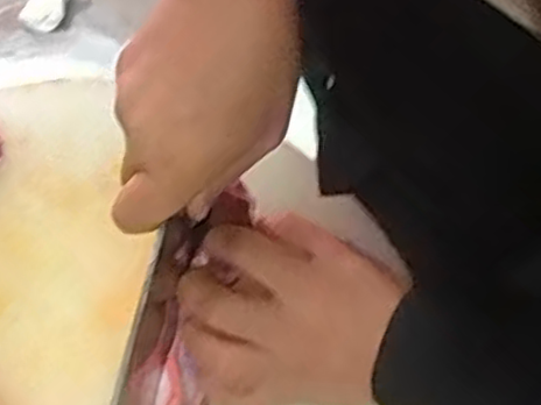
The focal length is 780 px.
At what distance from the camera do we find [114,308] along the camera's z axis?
48.5 cm

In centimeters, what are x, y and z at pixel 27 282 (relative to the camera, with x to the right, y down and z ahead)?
(-15.6, 5.2, 48.9)

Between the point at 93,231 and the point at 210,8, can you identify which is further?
the point at 93,231

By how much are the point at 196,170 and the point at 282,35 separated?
0.231 ft

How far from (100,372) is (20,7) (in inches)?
13.31

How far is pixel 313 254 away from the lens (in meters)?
0.465

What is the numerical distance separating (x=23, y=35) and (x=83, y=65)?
2.23 inches

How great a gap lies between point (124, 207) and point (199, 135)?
0.053 meters

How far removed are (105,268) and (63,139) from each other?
10.4cm

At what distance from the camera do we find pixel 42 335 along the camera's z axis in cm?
47.5

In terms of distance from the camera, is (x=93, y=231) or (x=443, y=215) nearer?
(x=443, y=215)

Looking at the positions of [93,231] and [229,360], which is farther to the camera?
[93,231]

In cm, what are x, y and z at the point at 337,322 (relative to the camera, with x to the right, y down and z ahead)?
(3.2, 6.1, 41.7)

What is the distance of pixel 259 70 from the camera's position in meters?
0.344

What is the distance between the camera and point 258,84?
34.6cm

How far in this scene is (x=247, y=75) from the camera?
34.2 centimetres

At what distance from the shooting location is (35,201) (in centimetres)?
51.6

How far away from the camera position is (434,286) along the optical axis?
0.438 m

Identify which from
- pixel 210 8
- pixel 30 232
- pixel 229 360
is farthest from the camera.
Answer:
pixel 30 232

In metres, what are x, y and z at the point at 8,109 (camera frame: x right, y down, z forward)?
(-0.186, -0.065, 0.533)

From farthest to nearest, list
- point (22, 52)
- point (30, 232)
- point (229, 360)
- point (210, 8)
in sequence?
point (22, 52) > point (30, 232) > point (229, 360) > point (210, 8)

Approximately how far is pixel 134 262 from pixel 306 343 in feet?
0.462

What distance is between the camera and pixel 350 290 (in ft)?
1.422
